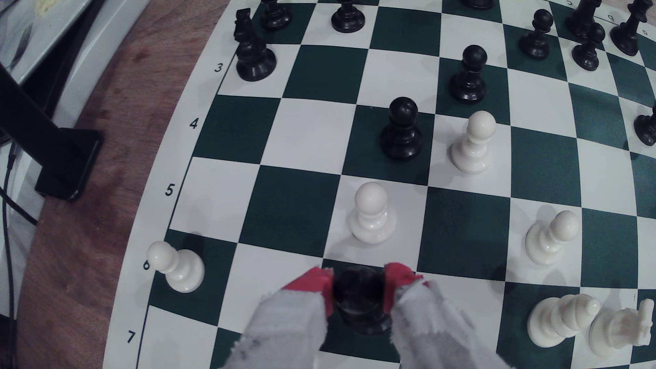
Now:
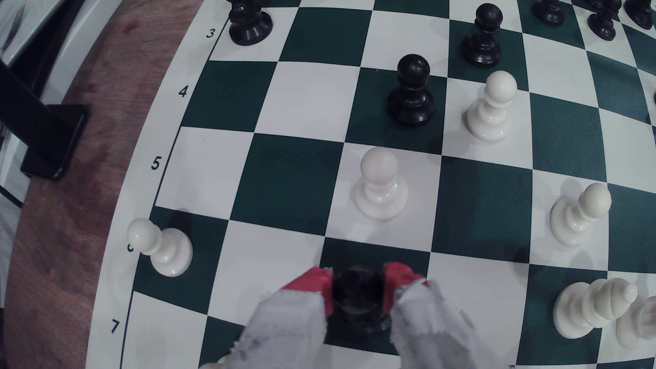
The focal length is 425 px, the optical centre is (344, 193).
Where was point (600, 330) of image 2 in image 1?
[572, 340]
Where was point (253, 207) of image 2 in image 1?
[259, 232]
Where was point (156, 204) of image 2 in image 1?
[170, 227]
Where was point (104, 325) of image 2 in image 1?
[120, 335]
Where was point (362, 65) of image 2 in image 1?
[358, 102]
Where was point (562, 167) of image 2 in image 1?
[539, 195]
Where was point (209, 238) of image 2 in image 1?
[220, 259]
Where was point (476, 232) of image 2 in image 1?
[457, 255]
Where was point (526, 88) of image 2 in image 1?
[508, 122]
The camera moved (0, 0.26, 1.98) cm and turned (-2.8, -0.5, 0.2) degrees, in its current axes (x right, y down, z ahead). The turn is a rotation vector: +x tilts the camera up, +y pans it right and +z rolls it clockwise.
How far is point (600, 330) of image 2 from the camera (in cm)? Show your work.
In image 1: (572, 340)
Lens distortion: too large to triangulate
Estimated depth ≈ 12.2 cm
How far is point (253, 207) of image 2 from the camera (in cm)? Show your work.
In image 1: (259, 232)
Lens distortion: small
Corrected for the turn = (259, 232) rotated by (2.8, 0.5, -0.2) degrees = (263, 211)
Parallax in x = 263 - 253 = 10 px
Pixels from centre = 263 - 344 = -81 px
Depth = (focal length × move right - pixels from centre × move ahead) / parallax = (425 × 0 - (-81) × 1.98) / 10 = (0 - (-160.38)) / 10 = 160.38 / 10 = 16.0 cm
